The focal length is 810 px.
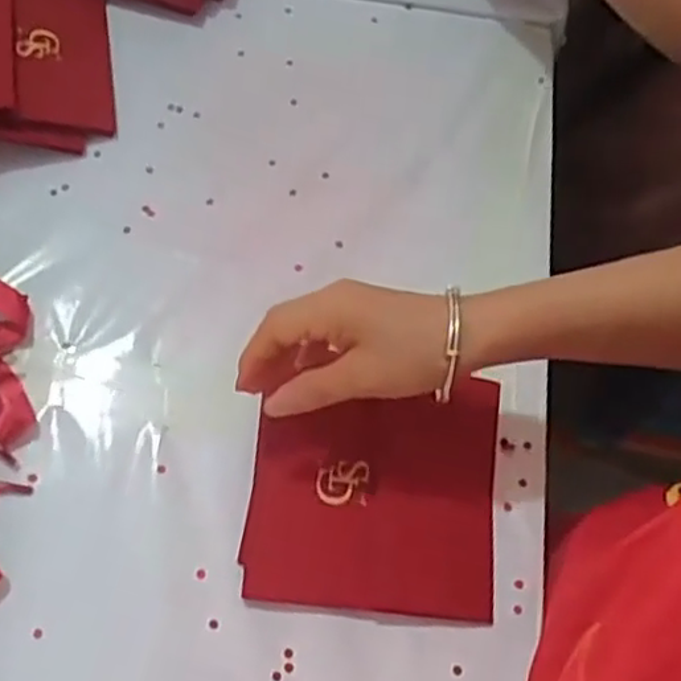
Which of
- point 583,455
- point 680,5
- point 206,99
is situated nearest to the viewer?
point 680,5

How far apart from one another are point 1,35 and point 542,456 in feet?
1.502

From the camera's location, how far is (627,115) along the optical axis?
74.4 centimetres

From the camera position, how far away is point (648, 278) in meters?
0.394

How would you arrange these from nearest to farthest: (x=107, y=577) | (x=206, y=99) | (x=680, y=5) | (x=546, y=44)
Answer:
(x=107, y=577) → (x=680, y=5) → (x=206, y=99) → (x=546, y=44)

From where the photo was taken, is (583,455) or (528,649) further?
(583,455)

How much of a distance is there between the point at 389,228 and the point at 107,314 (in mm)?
201

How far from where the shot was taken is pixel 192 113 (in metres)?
0.584

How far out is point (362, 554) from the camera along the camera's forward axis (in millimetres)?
464

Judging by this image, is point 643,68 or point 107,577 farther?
point 643,68

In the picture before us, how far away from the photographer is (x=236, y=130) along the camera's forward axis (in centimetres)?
58.1

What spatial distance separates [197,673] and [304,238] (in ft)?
0.917

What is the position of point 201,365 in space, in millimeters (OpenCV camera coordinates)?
(-88, 16, 506)

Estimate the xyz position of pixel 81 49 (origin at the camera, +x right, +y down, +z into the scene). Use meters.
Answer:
(-0.191, -0.214, 0.578)

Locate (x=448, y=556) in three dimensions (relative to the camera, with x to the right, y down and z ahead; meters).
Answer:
(0.061, 0.122, 0.470)

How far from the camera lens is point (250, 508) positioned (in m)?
0.467

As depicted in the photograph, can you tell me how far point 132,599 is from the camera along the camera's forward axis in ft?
1.475

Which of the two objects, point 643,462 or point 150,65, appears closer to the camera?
point 150,65

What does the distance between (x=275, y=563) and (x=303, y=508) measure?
34 millimetres

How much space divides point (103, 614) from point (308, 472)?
0.138 m

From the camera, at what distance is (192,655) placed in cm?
44.1

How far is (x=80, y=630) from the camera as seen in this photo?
1.441 ft

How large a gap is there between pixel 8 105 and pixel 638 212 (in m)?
0.607
